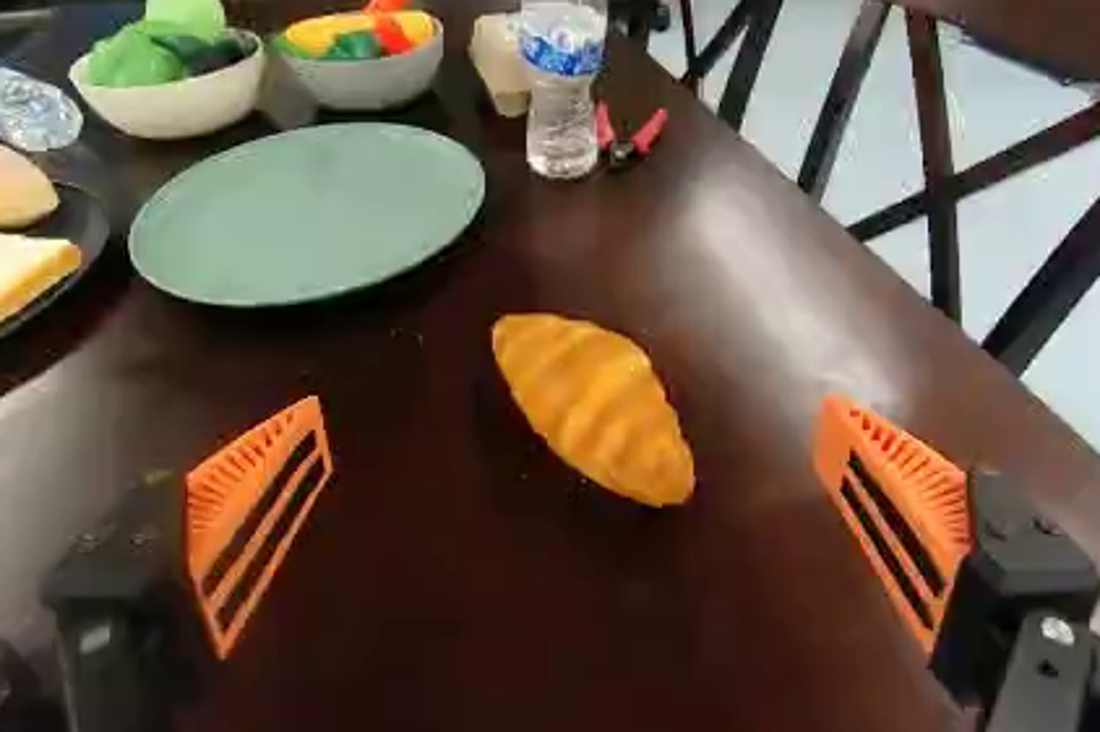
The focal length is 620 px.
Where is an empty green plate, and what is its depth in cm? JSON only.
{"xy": [311, 212], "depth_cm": 48.6}
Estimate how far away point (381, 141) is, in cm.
56.0
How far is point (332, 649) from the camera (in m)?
0.242
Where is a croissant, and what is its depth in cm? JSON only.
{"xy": [595, 412], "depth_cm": 28.6}
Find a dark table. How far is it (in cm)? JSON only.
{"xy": [415, 655], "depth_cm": 24.0}
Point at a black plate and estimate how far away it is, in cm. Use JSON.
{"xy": [95, 233], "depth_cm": 45.9}
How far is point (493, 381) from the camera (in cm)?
35.2
